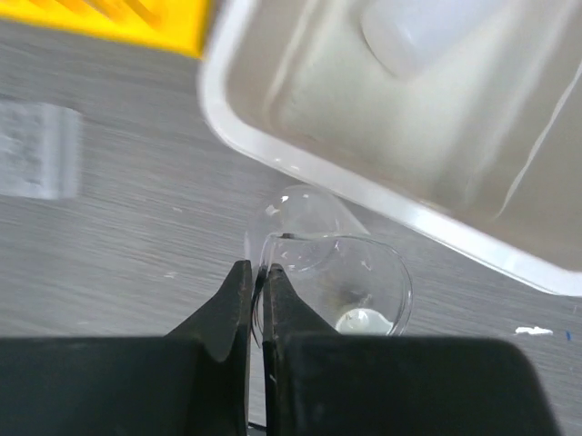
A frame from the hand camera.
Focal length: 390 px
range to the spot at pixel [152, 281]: 34 centimetres.
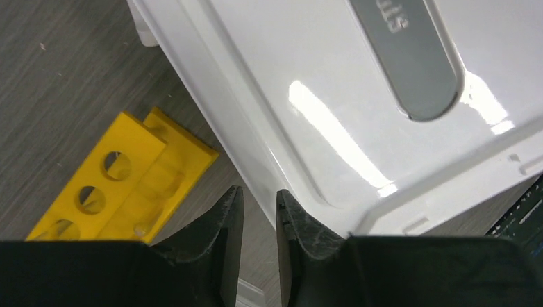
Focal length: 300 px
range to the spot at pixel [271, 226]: 33 centimetres.
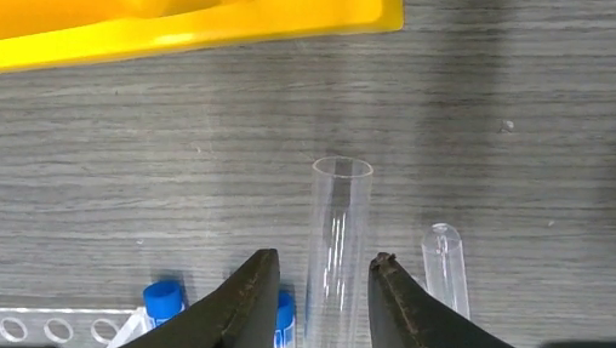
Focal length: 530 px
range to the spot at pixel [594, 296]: 17 centimetres.
